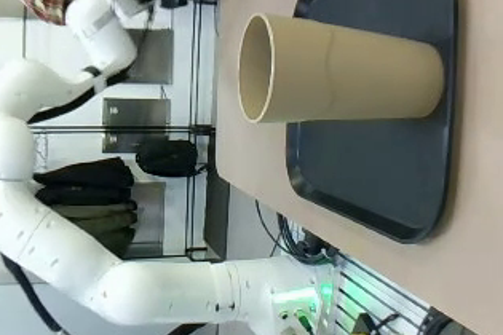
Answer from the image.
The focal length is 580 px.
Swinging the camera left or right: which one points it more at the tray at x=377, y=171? right
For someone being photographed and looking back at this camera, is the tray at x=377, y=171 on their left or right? left
